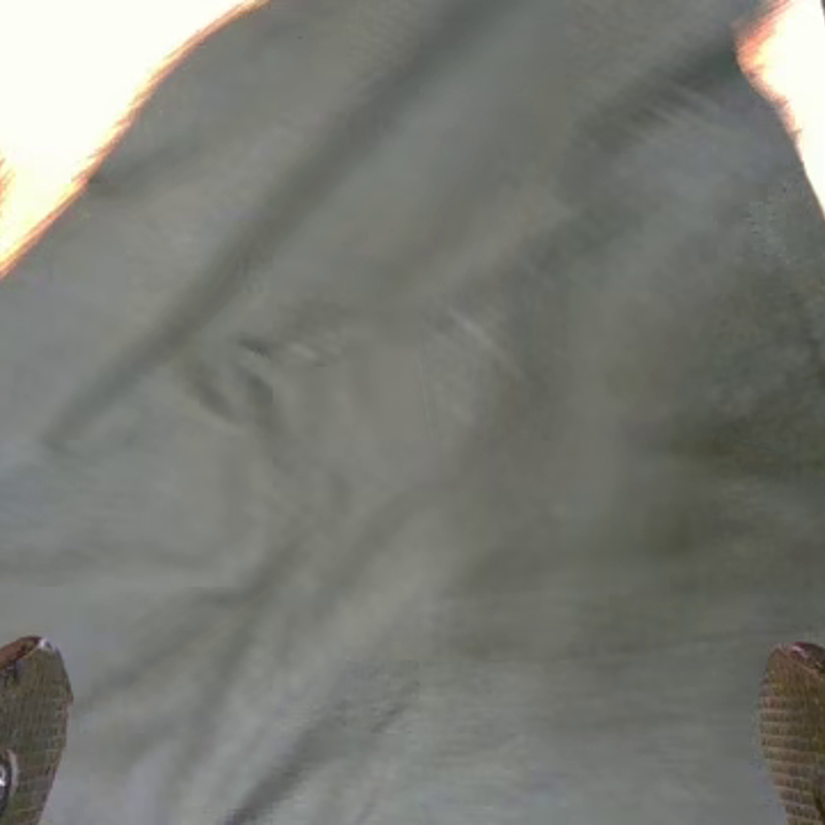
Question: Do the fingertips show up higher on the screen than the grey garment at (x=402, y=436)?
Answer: Nope

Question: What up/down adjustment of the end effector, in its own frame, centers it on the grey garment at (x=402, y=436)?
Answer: Down: 4.6 centimetres

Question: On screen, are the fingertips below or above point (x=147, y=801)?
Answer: Above

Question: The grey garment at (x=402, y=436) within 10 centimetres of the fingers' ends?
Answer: Nope

